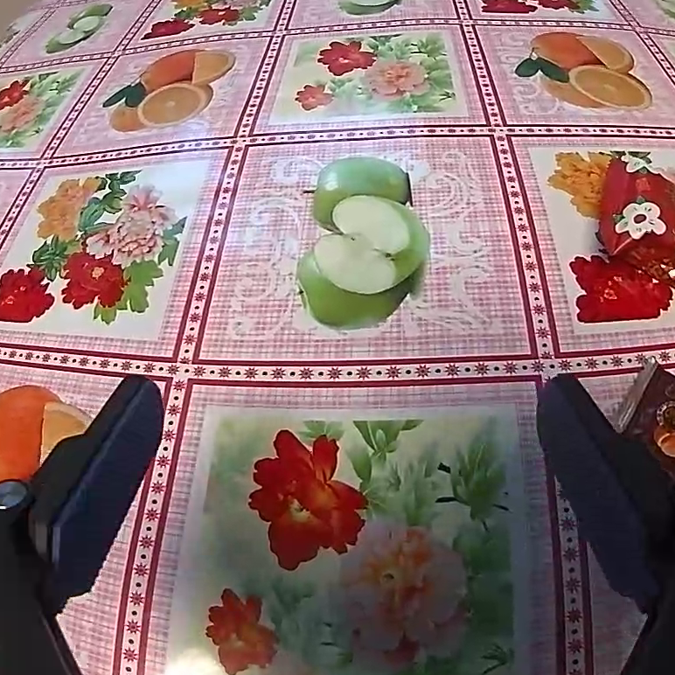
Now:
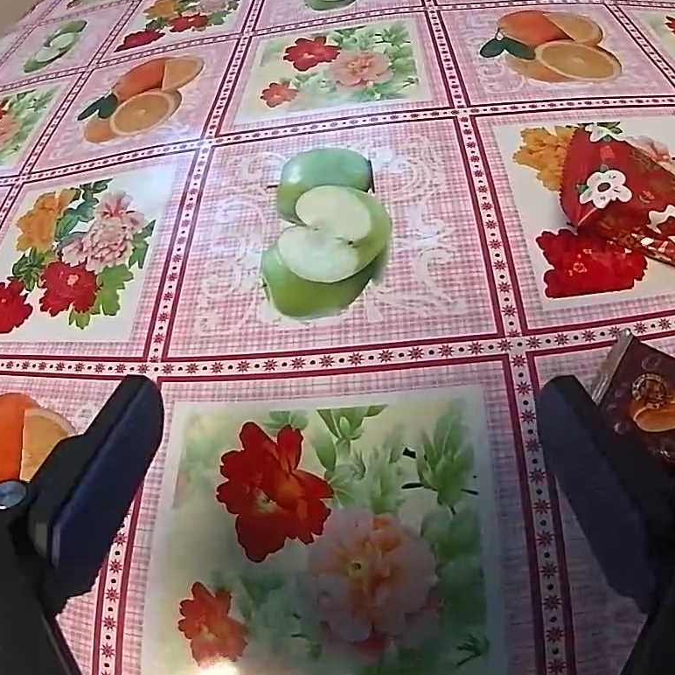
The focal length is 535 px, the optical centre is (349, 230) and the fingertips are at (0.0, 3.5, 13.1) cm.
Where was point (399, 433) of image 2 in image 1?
[434, 448]
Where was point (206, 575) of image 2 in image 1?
[236, 582]
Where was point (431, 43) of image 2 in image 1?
[467, 57]
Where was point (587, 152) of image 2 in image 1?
[623, 183]
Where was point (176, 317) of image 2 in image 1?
[208, 319]
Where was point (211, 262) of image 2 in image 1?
[245, 265]
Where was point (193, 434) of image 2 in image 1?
[225, 440]
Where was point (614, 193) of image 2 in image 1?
[649, 225]
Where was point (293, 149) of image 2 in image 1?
[329, 155]
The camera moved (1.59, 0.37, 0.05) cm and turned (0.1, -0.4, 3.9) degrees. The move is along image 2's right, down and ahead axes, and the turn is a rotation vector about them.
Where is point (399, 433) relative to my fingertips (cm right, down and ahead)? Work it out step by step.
Same point in image 1: (434, 448)
Lens distortion: too large to triangulate
Depth ≈ 14.5 cm
Right of the camera ≈ 1.4 cm
Down from the camera ≈ 5.8 cm
From the fingertips = (right, down, depth) − fingertips = (1.4, 5.8, 14.5) − (0.0, 3.5, 13.1) = (1.4, 2.3, 1.4) cm
Would the fingertips close on that exact spot? no
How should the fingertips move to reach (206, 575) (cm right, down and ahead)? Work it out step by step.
Same point in image 1: (236, 582)
Lens distortion: too large to triangulate
Depth ≈ 12.2 cm
Right of the camera ≈ -4.0 cm
Down from the camera ≈ 9.6 cm
From the fingertips = (right, down, depth) − fingertips = (-4.0, 9.6, 12.2) − (0.0, 3.5, 13.1) = (-4.0, 6.1, -0.9) cm
Would the fingertips close on that exact spot? no
